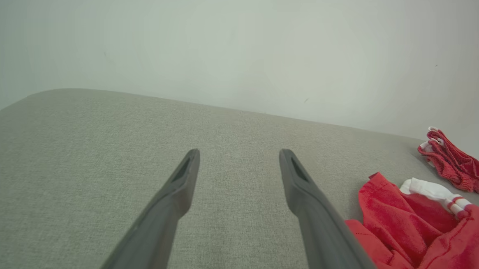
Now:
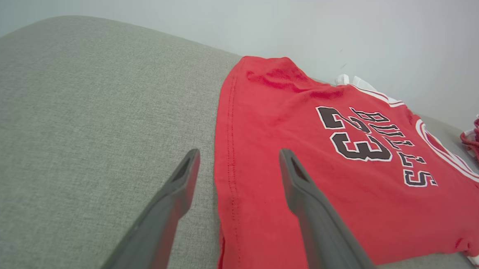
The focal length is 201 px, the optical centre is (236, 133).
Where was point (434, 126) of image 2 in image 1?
[395, 142]
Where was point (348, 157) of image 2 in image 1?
hidden
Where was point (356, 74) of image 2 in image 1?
[319, 105]
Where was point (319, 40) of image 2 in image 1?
[278, 81]
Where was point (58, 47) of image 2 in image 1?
[38, 121]
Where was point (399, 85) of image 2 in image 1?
[361, 109]
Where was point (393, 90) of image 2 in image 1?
[357, 114]
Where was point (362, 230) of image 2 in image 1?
hidden
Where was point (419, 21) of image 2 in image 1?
[362, 54]
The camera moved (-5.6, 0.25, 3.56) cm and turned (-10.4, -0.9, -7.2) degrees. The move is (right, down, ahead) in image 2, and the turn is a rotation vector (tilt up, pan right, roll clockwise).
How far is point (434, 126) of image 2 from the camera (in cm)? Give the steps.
Same point in image 1: (395, 142)
Lens distortion: too large to triangulate
Depth by eye: about 42.6 cm
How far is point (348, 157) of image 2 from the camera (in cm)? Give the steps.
Same point in image 1: hidden, so can't triangulate
Depth by eye: about 22.3 cm
